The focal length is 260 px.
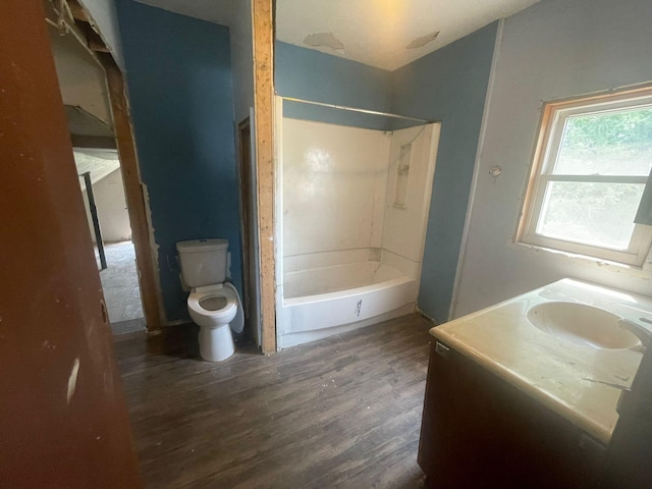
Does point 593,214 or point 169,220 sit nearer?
point 593,214

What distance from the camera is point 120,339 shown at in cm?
213

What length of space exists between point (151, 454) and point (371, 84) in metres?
3.32

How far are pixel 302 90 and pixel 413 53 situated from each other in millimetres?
1046

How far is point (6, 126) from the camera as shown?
1.10 ft

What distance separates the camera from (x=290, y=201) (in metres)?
2.65

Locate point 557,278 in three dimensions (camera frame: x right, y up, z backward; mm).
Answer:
(1466, -216, -1626)

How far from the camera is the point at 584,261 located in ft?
4.95

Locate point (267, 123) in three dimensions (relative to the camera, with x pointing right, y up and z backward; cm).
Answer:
(-36, 75, -159)

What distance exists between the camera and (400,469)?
4.16 ft

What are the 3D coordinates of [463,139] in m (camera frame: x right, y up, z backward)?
(1.11, 0.86, -2.09)

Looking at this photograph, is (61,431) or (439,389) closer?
(61,431)

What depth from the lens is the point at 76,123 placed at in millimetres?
2756

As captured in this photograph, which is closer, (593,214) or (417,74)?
(593,214)

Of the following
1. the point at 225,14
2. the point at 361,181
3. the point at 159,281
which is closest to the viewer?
the point at 225,14

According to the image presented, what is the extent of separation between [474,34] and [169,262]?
9.97ft

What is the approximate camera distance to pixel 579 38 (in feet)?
4.69

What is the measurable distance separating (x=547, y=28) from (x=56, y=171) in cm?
241

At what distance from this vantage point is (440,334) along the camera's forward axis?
0.97m

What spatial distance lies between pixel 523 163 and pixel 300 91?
1923 millimetres

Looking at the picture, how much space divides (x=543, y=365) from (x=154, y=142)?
2636mm

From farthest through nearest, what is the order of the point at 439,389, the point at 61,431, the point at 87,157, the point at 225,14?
the point at 87,157, the point at 225,14, the point at 439,389, the point at 61,431

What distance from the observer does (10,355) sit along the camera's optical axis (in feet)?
1.11
